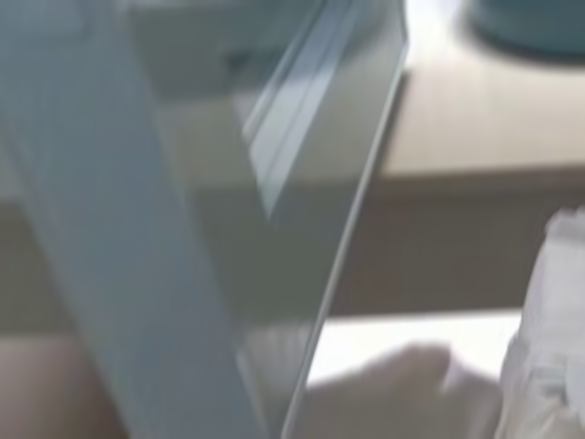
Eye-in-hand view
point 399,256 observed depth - 56.3 cm
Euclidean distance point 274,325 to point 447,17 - 42.0 cm
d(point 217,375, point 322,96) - 17.1 cm
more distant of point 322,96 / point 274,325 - point 322,96
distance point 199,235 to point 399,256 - 28.7 cm
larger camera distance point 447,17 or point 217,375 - point 447,17
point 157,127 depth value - 27.3 cm
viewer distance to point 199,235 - 28.9 cm
